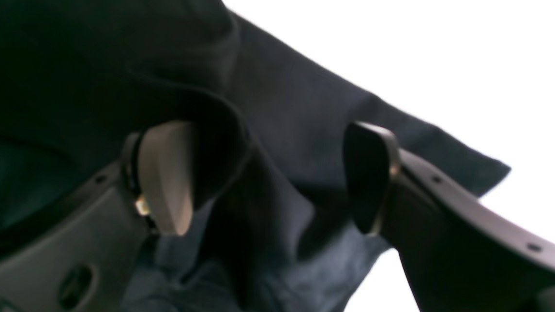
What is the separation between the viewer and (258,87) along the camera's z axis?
0.373 ft

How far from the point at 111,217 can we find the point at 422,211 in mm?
77

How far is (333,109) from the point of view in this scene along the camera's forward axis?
0.393ft

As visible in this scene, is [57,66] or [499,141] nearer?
[57,66]

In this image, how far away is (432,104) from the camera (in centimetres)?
15.6

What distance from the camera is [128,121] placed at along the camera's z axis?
108 millimetres

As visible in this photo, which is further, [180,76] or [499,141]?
[499,141]

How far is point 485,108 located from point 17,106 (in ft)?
0.78

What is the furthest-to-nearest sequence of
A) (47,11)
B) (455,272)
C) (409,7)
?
(409,7), (47,11), (455,272)

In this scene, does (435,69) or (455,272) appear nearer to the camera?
(455,272)

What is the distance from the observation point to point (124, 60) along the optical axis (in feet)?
0.33

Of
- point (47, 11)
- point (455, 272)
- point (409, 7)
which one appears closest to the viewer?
point (455, 272)

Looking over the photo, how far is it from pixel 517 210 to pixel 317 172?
0.535 feet

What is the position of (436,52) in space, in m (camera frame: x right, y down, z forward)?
(0.088, -0.058, 0.149)

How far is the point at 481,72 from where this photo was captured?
157 mm

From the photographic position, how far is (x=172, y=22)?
0.10 meters

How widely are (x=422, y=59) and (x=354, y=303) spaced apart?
17.0 centimetres

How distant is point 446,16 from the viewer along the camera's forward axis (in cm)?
14.5

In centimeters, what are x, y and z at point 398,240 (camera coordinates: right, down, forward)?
(3.3, 2.3, 7.5)

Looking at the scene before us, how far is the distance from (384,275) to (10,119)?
0.744 feet

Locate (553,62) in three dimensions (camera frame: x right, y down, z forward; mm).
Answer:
(168, -57, 164)

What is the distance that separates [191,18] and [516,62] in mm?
184

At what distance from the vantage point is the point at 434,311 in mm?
64
